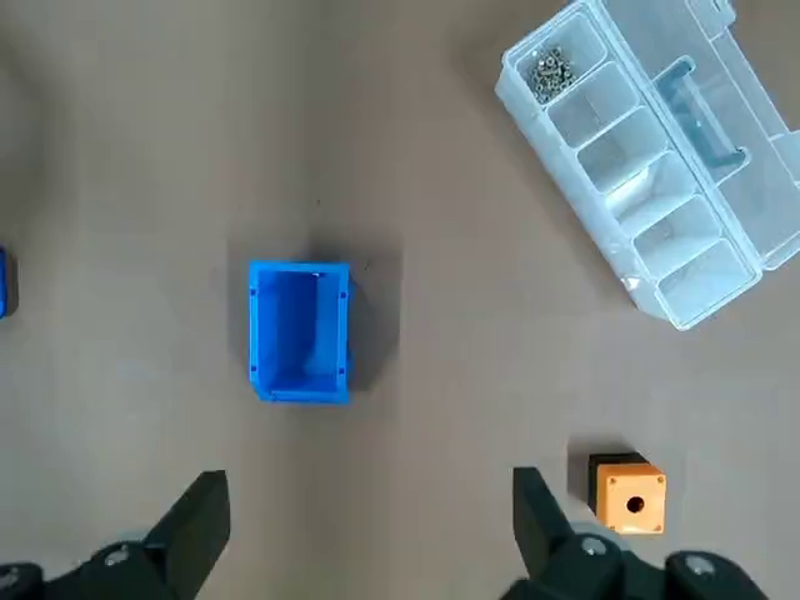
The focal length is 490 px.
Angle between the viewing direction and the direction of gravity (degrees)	7°
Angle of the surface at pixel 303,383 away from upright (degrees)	17°
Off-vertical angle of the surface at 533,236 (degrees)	90°
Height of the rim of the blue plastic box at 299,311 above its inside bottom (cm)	8.0 cm
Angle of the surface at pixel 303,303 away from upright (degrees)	81°
